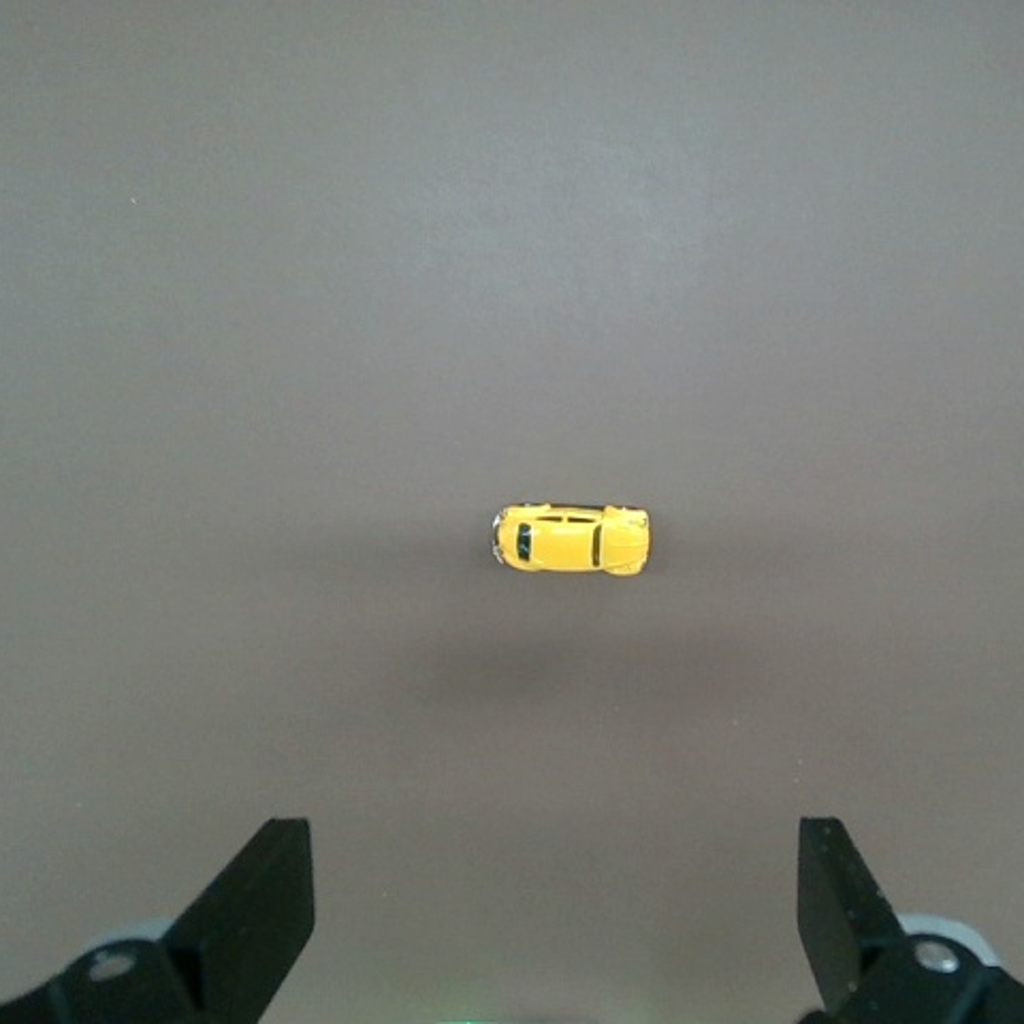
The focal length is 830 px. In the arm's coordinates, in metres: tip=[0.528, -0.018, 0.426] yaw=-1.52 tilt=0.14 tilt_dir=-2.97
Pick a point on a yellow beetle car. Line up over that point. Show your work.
Yellow beetle car: pixel (540, 538)
Going straight down, the gripper lands at: (584, 468)
Error right in the picture ≈ -0.031 m
Error up in the picture ≈ -0.040 m
Picture right, in the arm's axes = (cos(yaw), sin(yaw)) = (cos(-1.52), sin(-1.52)) = (0.051, -0.999)
Picture up, in the arm's axes = (-sin(yaw), cos(yaw)) = (0.999, 0.051)
Move = error right × picture right + error up × picture up = -0.031 × (0.051, -0.999) + (-0.040) × (0.999, 0.051) = (-0.042, 0.029) m
Goal = tip + move = (0.528, -0.018) + (-0.042, 0.029) = (0.486, 0.011) m
Length of the move = √((-0.042)² + 0.029²) = 0.051 m
Lined up already (within 0.02 m)? 0.051 ≥ 0.02, so no
